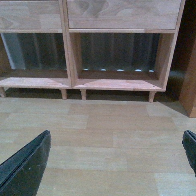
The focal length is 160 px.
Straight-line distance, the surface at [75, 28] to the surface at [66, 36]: 7 cm.
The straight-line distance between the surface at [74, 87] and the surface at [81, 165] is 55 cm.
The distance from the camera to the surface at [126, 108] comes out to 102 cm.
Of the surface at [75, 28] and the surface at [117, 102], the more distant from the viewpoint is the surface at [117, 102].
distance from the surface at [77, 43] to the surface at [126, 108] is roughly 53 cm
